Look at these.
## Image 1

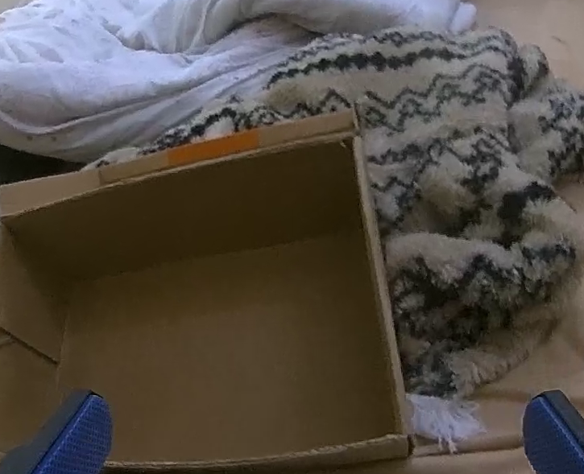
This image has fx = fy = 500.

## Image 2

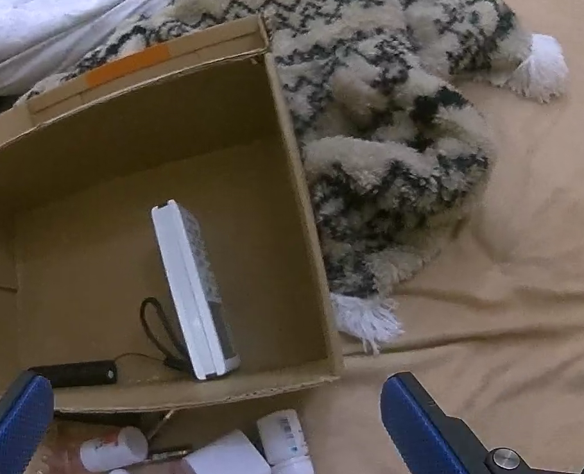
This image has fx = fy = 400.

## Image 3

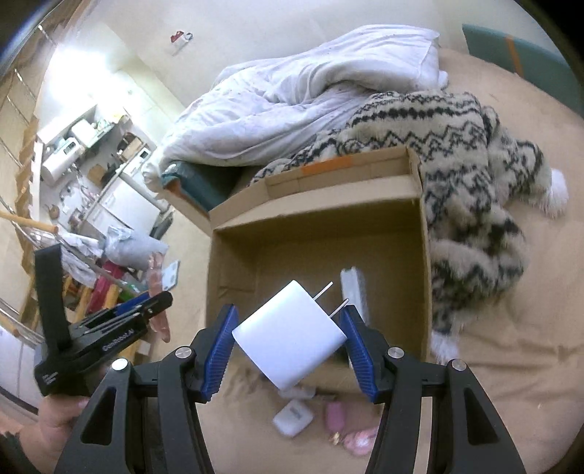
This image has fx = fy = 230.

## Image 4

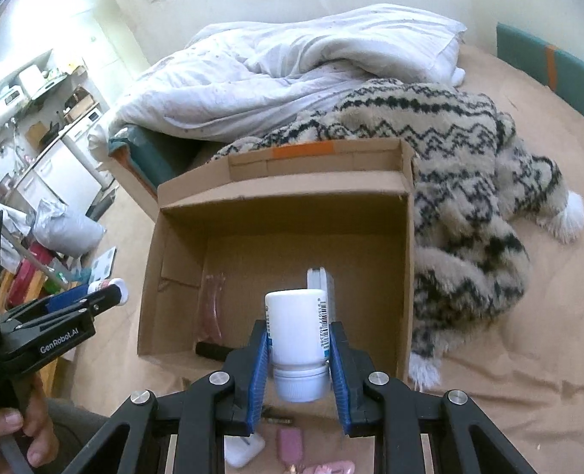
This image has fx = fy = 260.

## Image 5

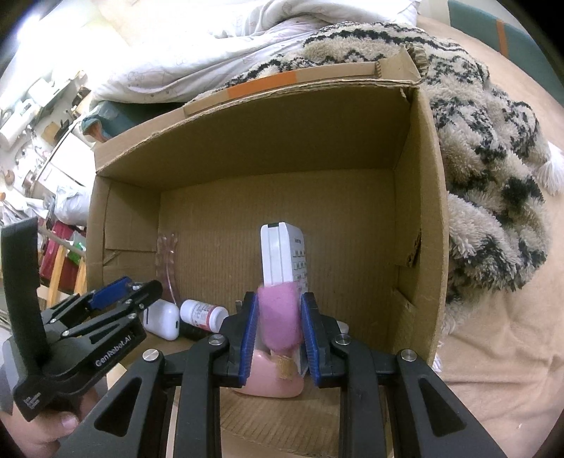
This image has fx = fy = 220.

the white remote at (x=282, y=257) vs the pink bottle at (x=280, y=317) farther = The white remote.
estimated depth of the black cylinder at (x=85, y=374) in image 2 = 10.5 inches.
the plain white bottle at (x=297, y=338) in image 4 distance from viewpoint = 3.9 inches.
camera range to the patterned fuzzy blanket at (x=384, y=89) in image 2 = 11.3 inches.
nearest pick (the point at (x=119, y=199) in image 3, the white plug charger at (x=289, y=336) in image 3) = The white plug charger at (x=289, y=336) in image 3.
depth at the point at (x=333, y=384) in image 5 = 2.5 inches.
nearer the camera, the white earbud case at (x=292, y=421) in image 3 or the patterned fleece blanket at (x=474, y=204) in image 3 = The patterned fleece blanket.
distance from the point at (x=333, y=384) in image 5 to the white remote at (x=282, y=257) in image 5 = 3.6 inches.
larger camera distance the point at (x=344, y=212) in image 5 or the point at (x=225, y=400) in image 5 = The point at (x=344, y=212) in image 5.
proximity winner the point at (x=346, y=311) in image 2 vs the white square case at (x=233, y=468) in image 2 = The white square case at (x=233, y=468) in image 2.
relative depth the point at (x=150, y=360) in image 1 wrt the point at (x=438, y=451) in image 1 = 3.8 inches.
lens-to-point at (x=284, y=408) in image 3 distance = 10.4 inches.
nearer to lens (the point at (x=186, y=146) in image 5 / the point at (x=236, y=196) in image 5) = The point at (x=186, y=146) in image 5.
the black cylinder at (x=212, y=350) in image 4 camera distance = 12.2 inches.
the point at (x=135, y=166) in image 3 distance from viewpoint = 87.7 inches.
